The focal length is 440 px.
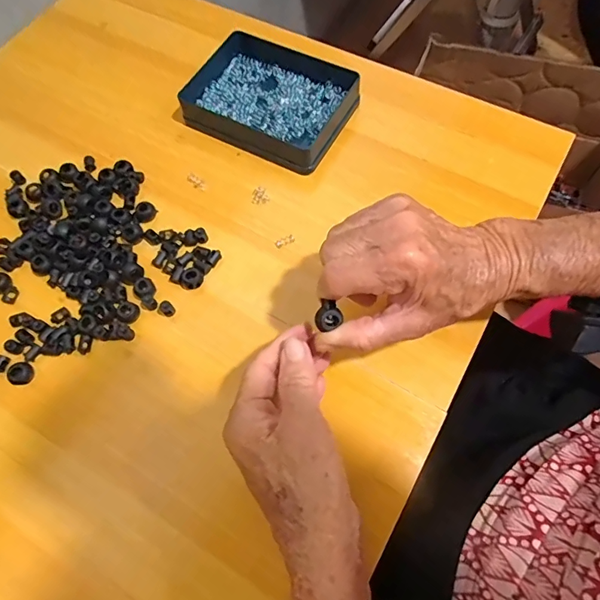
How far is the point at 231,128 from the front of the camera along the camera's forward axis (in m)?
0.41

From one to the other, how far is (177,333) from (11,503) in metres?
0.17

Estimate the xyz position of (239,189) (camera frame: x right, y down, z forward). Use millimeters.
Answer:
(-56, -102, 412)

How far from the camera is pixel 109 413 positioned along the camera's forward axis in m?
0.34

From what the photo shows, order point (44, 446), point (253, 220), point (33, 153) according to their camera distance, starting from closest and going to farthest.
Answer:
point (44, 446) → point (253, 220) → point (33, 153)

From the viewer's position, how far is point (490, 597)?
0.27 m

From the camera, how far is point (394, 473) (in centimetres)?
30.9

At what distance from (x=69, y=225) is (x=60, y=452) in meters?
0.19

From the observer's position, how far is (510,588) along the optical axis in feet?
0.87

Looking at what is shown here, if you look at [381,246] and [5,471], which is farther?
[5,471]

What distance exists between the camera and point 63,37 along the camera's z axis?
1.670ft

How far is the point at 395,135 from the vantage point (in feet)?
1.41

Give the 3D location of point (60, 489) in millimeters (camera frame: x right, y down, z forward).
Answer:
(-171, 136, 317)

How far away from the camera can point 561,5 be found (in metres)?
1.32

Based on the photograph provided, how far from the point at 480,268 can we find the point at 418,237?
51 millimetres

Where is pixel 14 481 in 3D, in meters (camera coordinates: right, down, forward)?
(-0.206, 0.131, 0.321)

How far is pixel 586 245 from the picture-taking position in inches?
10.71

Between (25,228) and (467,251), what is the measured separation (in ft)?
1.24

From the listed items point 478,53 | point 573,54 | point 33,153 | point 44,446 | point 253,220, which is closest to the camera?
point 44,446

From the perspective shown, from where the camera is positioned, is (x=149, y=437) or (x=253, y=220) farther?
(x=253, y=220)

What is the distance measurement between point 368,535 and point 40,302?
31.4cm

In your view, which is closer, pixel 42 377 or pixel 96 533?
pixel 96 533

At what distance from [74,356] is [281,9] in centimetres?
83.7
